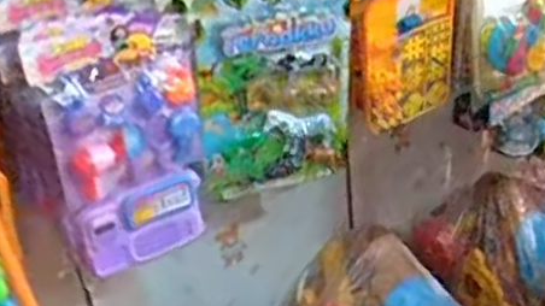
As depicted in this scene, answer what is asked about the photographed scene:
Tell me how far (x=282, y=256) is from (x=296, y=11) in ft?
2.682

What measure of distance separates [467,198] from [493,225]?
206 mm

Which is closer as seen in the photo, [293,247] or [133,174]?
[133,174]

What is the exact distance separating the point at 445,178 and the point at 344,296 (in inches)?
19.82

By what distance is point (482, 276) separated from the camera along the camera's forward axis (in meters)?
1.840

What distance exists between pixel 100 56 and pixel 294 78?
1.018 ft

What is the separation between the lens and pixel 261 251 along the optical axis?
70.83 inches

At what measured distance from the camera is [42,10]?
1.082 m

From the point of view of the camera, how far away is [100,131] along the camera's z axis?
105.8cm

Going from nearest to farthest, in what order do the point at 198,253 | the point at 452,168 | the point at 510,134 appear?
the point at 510,134 → the point at 198,253 → the point at 452,168

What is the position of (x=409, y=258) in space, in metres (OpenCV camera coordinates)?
(0.311, 0.240, 1.739)

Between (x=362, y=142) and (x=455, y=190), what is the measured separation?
0.301 metres

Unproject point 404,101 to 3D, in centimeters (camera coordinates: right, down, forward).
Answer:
(23.8, -9.2, 137.4)

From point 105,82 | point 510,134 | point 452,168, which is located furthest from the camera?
point 452,168

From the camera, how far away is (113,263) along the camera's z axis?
1.138 m

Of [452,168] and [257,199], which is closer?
[257,199]

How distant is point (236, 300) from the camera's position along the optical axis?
6.029ft

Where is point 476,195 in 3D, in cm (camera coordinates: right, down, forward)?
(54.2, 11.5, 200.8)

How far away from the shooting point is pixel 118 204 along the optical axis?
1.123 metres

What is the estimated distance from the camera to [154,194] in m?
1.154

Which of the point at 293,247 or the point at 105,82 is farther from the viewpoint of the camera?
the point at 293,247

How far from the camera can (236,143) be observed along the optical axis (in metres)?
1.269

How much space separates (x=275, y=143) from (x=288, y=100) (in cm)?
8.1
